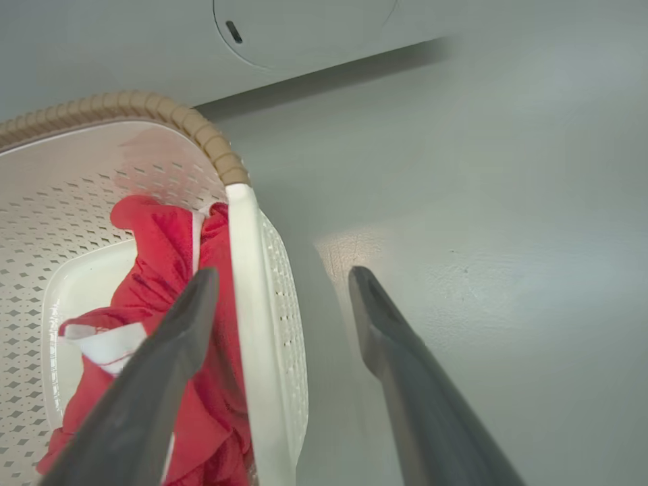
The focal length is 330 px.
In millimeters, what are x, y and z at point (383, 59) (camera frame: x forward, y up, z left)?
(269, 140, -45)

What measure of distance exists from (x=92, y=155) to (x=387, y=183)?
0.627 ft

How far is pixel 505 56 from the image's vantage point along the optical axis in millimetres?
251

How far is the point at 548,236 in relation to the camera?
0.721 ft

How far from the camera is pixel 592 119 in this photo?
230 millimetres

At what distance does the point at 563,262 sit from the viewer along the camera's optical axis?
8.47 inches

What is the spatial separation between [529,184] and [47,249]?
1.210ft

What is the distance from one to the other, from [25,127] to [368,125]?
0.718 feet

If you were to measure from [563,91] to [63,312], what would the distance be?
0.424 metres

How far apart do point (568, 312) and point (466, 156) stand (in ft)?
0.387

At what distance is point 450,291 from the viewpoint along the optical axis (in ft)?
0.739

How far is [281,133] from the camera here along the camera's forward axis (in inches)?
10.77

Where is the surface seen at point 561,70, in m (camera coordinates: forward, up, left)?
(0.241, 0.116, -0.160)

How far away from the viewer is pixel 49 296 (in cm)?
27.1

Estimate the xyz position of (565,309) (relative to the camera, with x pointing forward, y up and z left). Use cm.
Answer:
(20.9, -4.1, -14.7)

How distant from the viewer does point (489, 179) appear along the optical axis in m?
0.235

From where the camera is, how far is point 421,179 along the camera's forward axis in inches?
9.62

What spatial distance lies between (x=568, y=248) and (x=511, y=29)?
0.161 meters
